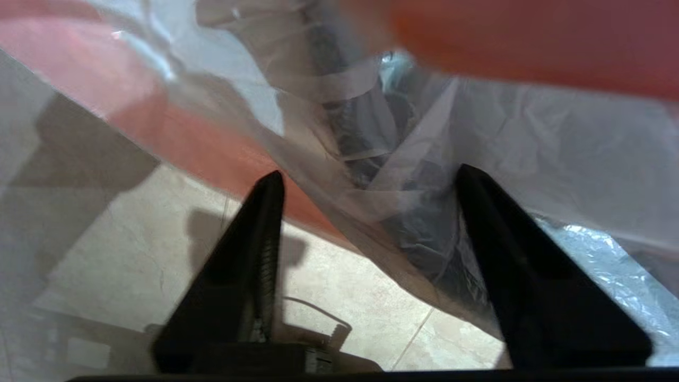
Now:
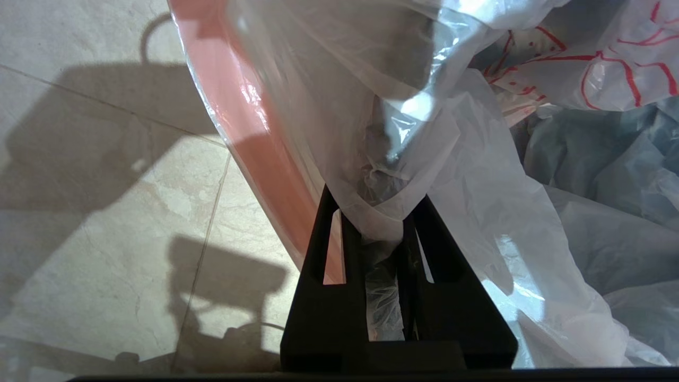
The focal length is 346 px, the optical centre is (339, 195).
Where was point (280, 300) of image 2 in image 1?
[301, 274]
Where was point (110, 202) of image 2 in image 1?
[128, 178]
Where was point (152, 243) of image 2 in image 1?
[171, 218]
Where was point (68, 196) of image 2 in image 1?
[88, 172]
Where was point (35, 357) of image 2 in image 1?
[72, 329]
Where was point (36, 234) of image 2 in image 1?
[61, 210]
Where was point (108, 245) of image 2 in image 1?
[129, 221]
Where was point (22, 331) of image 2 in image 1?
[58, 304]
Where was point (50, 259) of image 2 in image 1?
[77, 235]
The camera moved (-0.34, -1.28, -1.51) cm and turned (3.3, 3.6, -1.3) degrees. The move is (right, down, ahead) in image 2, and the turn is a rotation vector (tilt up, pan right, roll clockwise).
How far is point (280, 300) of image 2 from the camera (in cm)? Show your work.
In image 1: (301, 274)
Lens distortion: small
Without the rotation = (301, 274) rotated by (-3.3, -3.6, 1.3) degrees = (276, 295)
Shift in y = 295 - 300 = -5 px, too small to triangulate
Depth ≈ 47.5 cm
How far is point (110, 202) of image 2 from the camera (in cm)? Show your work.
In image 1: (128, 178)
Lens distortion: small
Without the rotation = (128, 178) rotated by (-3.3, -3.6, 1.3) degrees = (98, 192)
Shift in x = 98 - 110 = -12 px
Pixels from centre = 98 - 339 = -241 px
Depth = (focal length * move right - pixels from centre * move ahead) / shift = (346 * (-0.34) - (-241) * (-1.51)) / (-12) = (-117.64 - 363.91) / (-12) = -481.55 / (-12) = 40.1 cm
